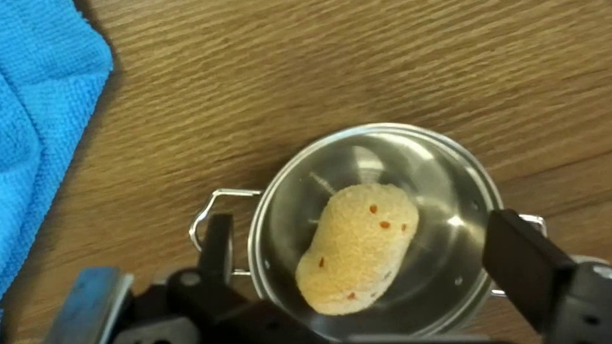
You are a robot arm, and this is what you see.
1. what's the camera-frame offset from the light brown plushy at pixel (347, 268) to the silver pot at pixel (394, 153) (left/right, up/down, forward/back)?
2.0cm to the right, 4.6cm up, 0.7cm forward
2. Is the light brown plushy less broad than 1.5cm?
nope
